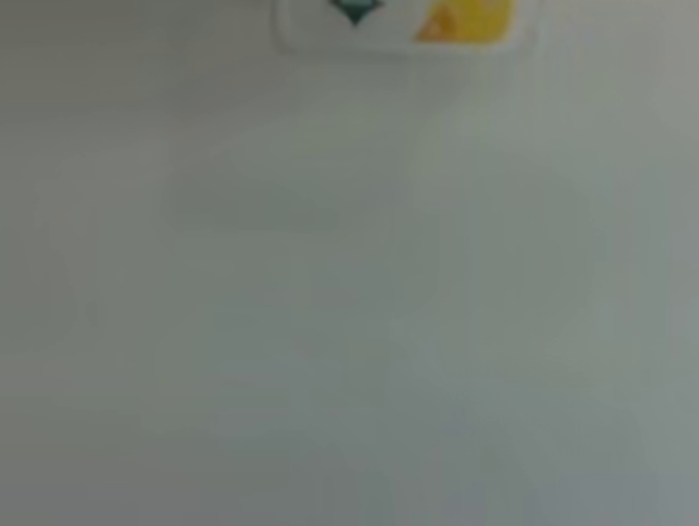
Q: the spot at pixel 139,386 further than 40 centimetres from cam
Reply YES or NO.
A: NO
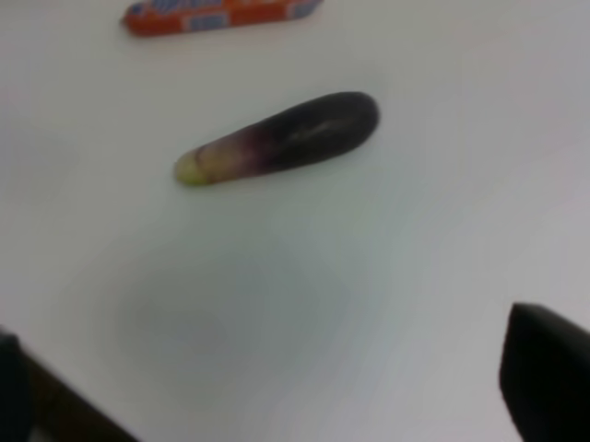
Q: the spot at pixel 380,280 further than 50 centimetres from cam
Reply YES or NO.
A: NO
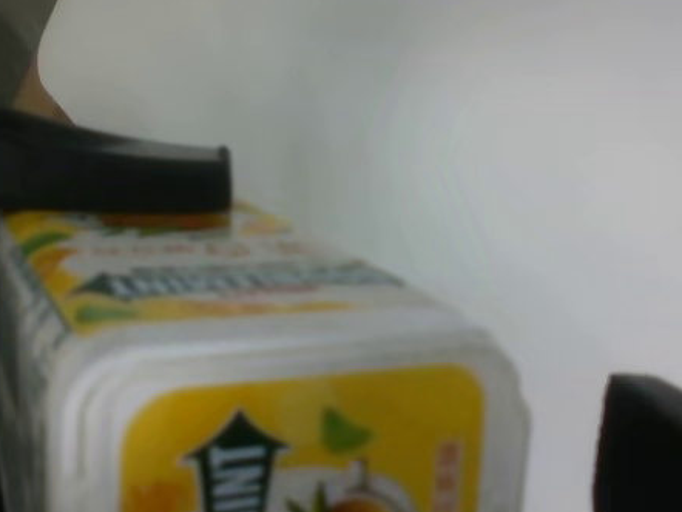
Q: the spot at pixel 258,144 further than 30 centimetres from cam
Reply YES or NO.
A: YES
